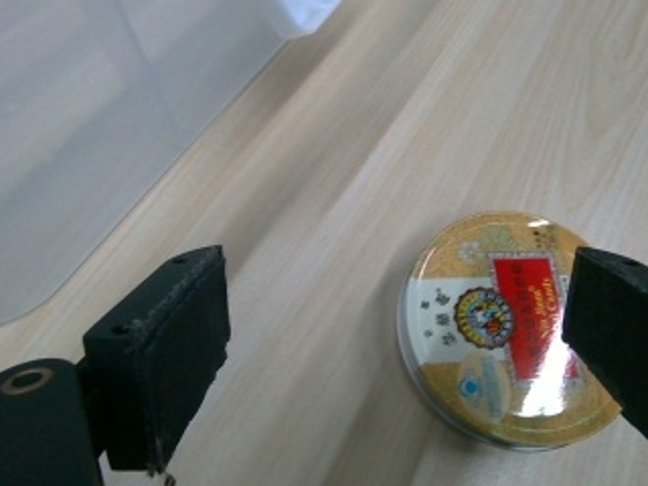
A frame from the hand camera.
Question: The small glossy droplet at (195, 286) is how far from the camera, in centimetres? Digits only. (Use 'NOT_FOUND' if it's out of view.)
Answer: NOT_FOUND

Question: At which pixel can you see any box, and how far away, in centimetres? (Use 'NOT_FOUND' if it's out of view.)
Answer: (51, 152), 17.8 centimetres

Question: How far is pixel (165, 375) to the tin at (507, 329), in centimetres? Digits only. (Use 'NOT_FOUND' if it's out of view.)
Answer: 9.3

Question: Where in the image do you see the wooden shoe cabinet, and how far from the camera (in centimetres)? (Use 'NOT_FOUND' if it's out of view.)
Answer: NOT_FOUND

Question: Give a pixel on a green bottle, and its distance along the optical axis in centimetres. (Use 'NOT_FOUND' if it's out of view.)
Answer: NOT_FOUND

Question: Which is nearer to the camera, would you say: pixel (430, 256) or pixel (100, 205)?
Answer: pixel (430, 256)

